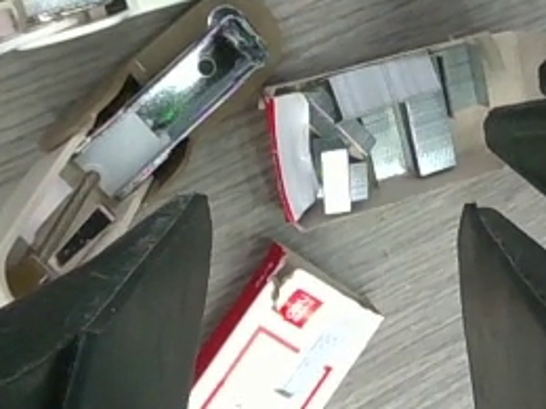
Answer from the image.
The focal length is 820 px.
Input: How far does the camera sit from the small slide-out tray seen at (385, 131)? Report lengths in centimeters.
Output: 23.3 cm
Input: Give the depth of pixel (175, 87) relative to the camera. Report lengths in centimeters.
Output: 20.7 cm
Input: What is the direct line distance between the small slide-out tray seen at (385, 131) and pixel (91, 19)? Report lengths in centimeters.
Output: 8.6 cm
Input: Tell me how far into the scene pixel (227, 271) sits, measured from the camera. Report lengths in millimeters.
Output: 239 mm
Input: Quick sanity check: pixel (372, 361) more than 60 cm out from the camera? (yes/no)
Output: no
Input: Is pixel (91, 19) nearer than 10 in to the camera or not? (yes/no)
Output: yes
